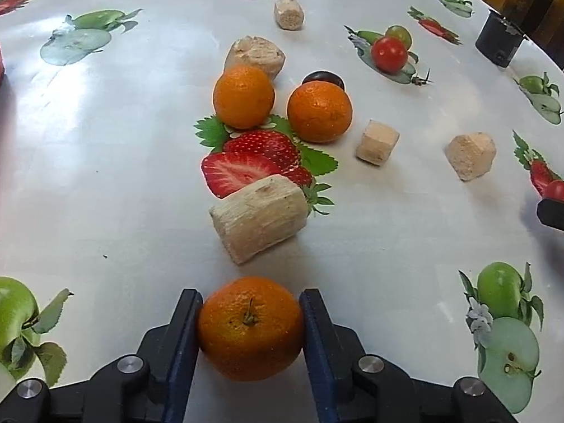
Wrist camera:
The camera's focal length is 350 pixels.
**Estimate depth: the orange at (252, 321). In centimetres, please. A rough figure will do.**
The orange at (252, 321) sits about 10 centimetres away.

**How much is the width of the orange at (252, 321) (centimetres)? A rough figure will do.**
3 centimetres

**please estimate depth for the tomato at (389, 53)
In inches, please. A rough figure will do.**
I'd estimate 10 inches.

